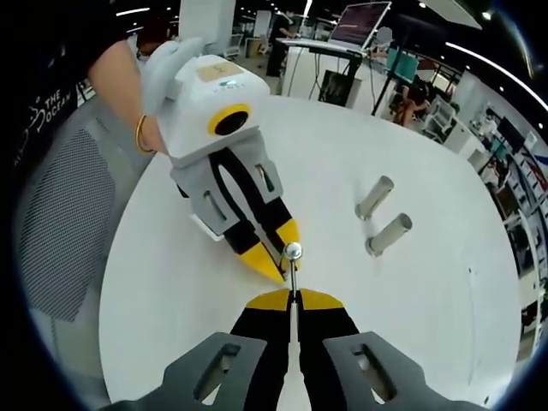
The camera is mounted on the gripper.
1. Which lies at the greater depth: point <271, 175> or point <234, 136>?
point <271, 175>
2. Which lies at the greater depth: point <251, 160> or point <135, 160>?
point <135, 160>
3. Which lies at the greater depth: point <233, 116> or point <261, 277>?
point <261, 277>
